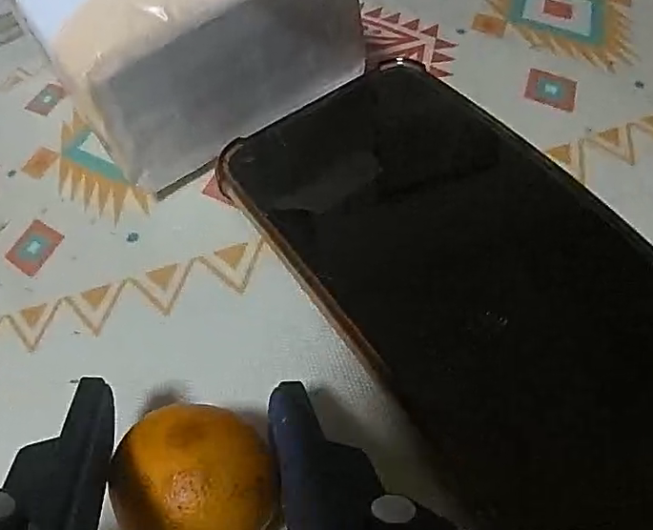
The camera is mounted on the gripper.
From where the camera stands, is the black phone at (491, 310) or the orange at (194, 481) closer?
the orange
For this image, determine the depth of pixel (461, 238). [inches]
5.6 inches
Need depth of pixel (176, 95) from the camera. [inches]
6.1 inches
